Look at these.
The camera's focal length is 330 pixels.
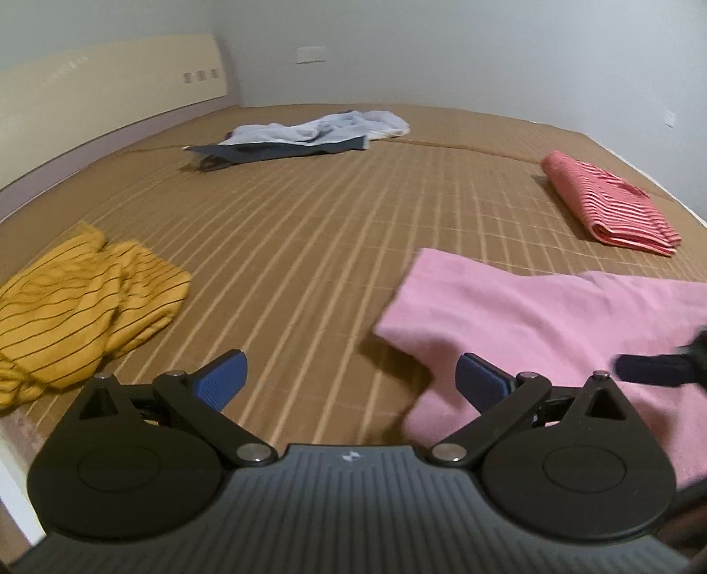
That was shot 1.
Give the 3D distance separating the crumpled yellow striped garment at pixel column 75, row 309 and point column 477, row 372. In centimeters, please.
33.3cm
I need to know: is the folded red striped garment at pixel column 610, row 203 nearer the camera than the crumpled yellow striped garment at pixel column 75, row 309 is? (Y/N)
N
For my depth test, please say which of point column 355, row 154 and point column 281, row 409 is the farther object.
point column 355, row 154
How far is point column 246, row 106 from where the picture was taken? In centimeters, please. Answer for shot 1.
179.7cm
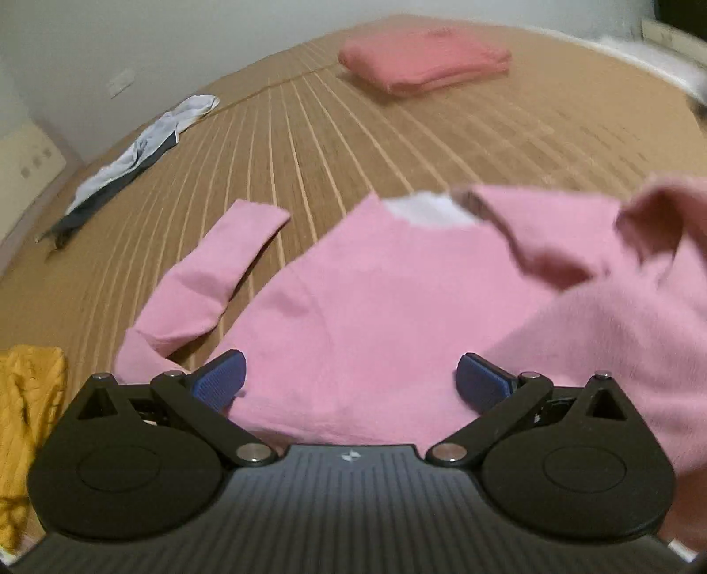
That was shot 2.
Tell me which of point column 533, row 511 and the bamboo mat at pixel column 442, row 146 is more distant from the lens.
the bamboo mat at pixel column 442, row 146
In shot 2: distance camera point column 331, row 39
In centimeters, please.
105.0cm
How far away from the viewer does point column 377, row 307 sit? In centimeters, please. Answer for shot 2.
19.3cm
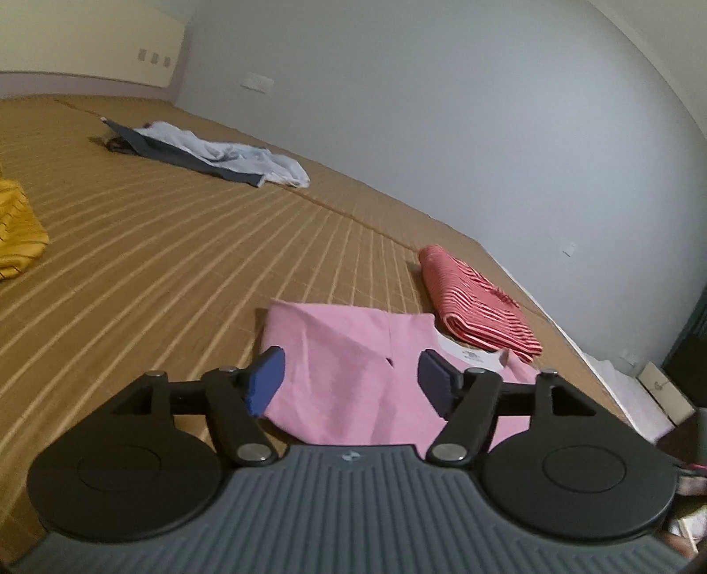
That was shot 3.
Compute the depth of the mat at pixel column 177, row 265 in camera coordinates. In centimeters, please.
33.9cm
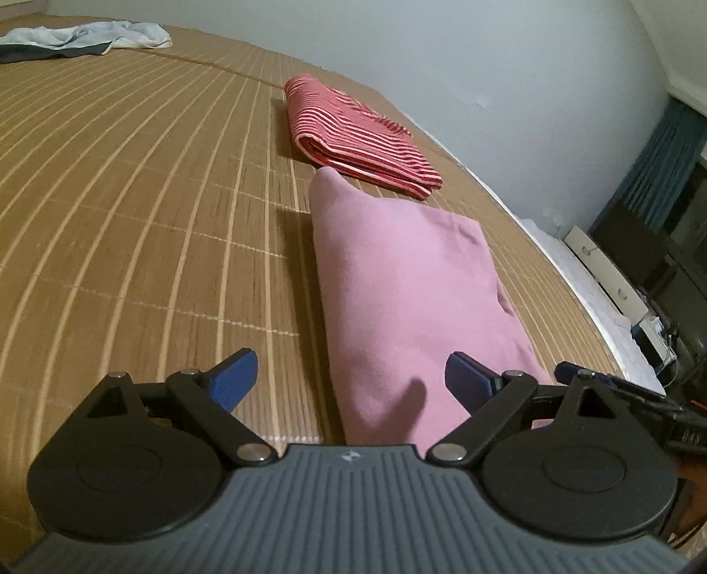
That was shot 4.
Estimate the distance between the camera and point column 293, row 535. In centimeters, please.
4.0cm
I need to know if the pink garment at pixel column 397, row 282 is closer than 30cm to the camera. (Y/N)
Y
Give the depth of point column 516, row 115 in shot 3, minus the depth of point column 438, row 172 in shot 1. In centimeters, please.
93.3cm
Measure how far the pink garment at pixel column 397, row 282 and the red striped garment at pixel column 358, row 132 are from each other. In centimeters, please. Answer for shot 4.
30.6cm
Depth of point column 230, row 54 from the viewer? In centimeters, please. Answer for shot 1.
161.4cm
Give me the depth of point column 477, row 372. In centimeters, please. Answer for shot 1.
11.0cm
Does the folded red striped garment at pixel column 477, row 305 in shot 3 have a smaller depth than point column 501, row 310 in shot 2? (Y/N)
N
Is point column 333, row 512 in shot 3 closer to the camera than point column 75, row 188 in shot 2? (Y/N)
Y
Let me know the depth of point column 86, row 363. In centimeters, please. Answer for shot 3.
18.1cm
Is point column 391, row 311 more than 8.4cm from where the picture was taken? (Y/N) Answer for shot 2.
Y
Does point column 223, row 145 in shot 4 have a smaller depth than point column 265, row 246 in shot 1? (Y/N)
Y
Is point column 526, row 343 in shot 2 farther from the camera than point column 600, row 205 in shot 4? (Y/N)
N
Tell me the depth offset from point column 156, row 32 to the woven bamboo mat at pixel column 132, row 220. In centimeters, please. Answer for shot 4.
-37.9cm
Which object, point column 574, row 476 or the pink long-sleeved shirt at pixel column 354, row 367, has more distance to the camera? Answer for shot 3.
the pink long-sleeved shirt at pixel column 354, row 367
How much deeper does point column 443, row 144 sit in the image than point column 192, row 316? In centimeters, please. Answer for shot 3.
135.9cm
